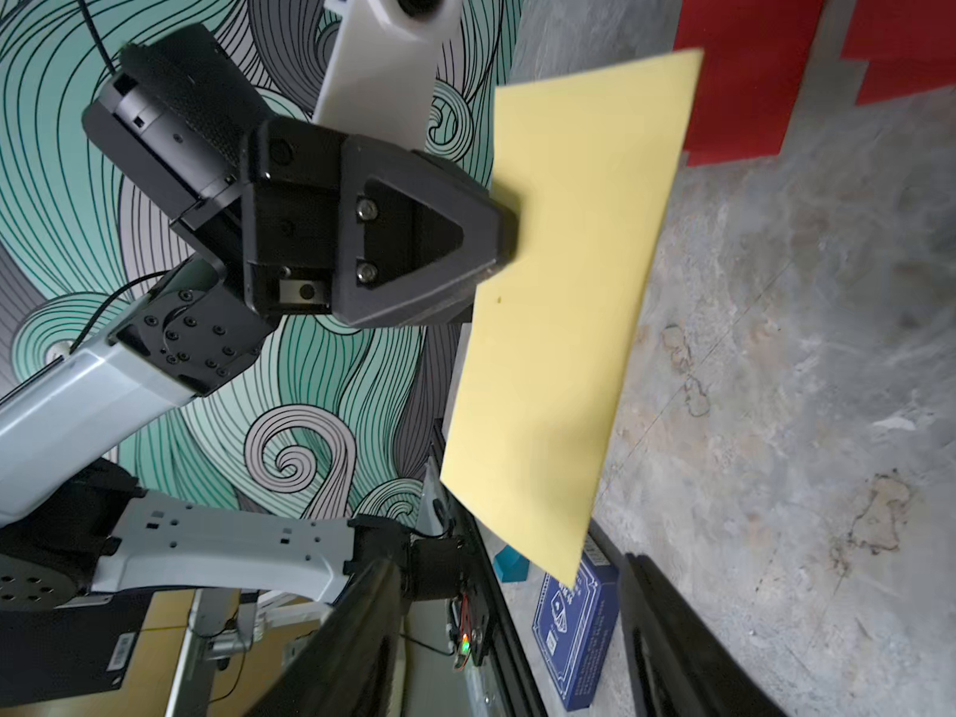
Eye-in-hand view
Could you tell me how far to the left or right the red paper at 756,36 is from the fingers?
12 centimeters right.

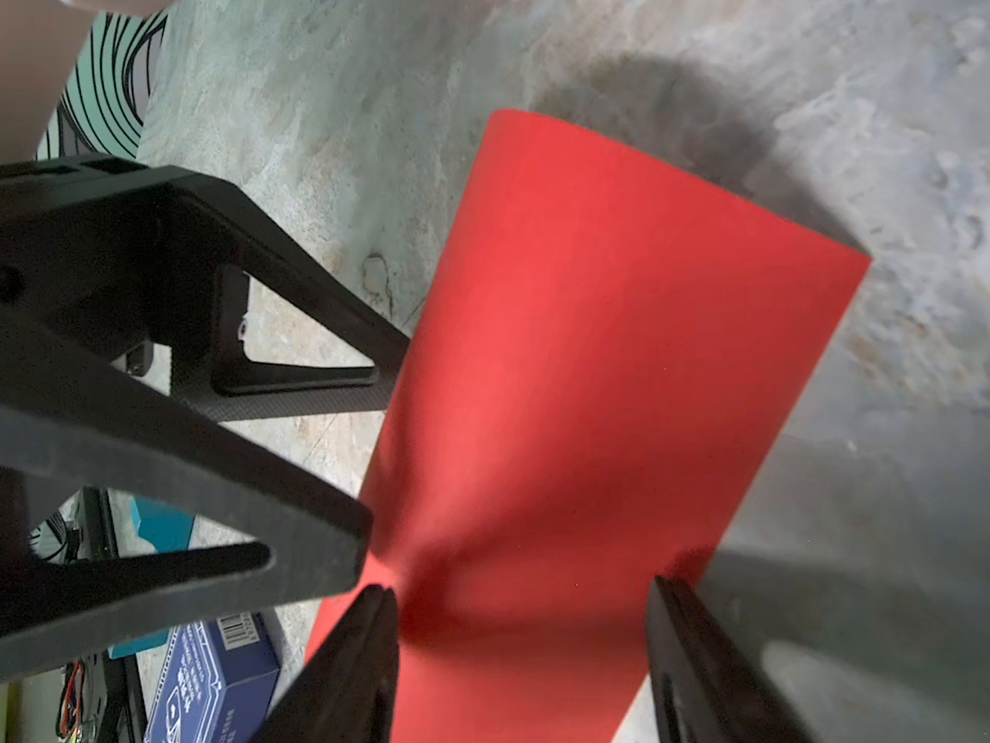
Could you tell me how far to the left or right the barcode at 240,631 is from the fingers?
11 centimeters left.

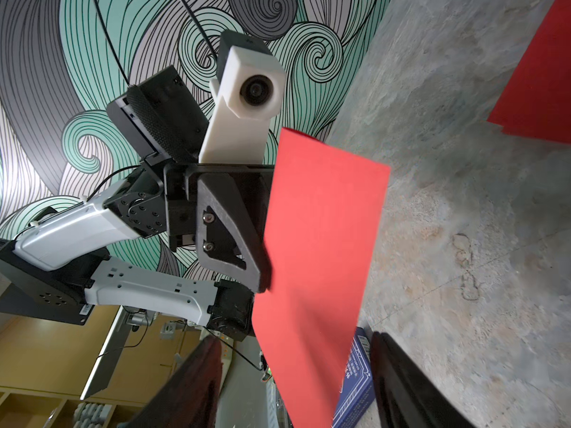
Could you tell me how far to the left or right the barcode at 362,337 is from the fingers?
8 centimeters right.

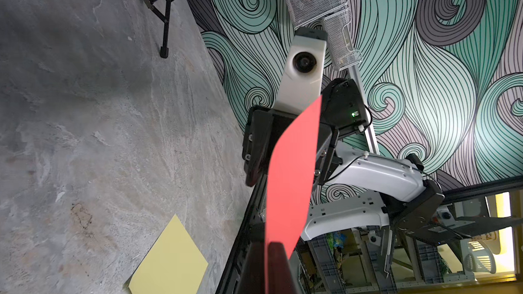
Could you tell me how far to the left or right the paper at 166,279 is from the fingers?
15 centimeters left.

